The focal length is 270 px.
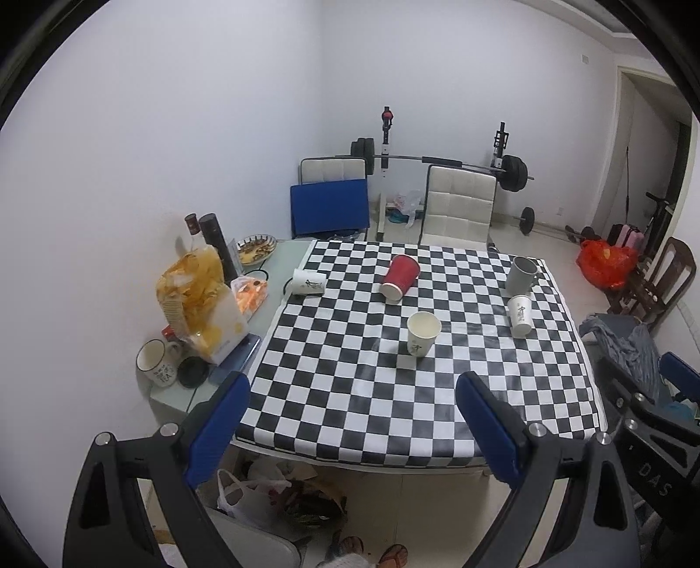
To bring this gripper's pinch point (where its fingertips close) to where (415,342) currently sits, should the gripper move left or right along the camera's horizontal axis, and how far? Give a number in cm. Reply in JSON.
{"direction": "right", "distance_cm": 13.3}

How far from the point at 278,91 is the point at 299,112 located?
0.324m

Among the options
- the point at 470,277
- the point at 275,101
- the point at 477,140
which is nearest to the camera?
the point at 470,277

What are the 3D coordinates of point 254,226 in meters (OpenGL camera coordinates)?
(-0.418, 0.297, -1.075)

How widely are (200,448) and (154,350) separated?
2.074ft

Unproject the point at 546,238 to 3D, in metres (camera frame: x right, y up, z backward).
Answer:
(2.093, 0.618, -2.313)

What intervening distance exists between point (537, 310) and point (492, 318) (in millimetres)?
178

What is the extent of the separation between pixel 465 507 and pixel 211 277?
1.251 meters

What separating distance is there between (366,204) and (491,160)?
1529 mm

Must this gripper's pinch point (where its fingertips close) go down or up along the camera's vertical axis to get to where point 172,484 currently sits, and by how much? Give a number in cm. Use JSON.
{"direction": "down", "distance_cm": 1.7}

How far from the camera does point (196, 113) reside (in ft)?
1.820

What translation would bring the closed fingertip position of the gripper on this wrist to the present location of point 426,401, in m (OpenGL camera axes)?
(0.153, -0.184, -0.381)

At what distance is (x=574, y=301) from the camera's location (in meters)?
1.640

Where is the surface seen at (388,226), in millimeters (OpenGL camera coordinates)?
(331, 642, -2424)

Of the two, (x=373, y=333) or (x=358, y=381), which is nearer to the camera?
(x=358, y=381)

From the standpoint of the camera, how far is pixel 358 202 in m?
1.487

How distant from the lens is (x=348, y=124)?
2031mm

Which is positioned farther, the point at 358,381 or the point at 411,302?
the point at 411,302

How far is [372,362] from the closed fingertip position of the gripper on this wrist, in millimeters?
473

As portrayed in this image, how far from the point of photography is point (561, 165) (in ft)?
6.163

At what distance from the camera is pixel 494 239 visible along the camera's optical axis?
2.254 metres

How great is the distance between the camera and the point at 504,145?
1727mm

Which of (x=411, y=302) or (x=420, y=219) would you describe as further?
(x=420, y=219)

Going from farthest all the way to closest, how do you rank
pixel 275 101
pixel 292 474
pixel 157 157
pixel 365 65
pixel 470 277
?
pixel 365 65 → pixel 275 101 → pixel 292 474 → pixel 470 277 → pixel 157 157

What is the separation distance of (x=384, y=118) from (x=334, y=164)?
79.5cm

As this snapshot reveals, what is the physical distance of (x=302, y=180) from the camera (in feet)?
4.935

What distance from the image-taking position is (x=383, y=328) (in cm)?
65.8
